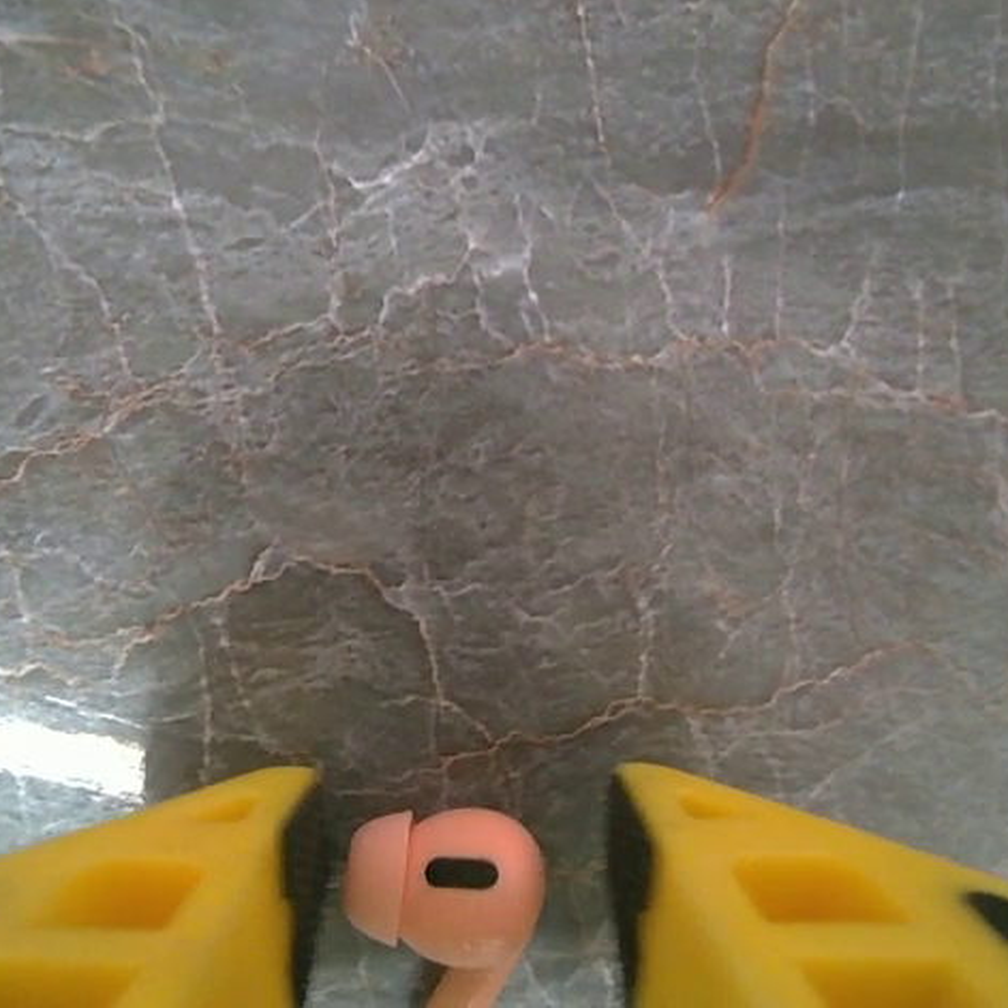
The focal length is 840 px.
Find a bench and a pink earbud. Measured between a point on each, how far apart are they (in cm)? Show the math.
Bench: at (454, 302), depth ≈ 8.8 cm
Pink earbud: at (444, 880), depth ≈ 8.5 cm
Difference across the image ≈ 6.0 cm
Depth difference = 8.8 − 8.5 = 0.3 cm
Straight-line distance = √(difference across the image² + depth difference²) = √(6.0² + 0.3²) = 6.0 cm
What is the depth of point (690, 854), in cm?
6.9
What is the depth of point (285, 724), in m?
0.093
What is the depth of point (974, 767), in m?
0.099
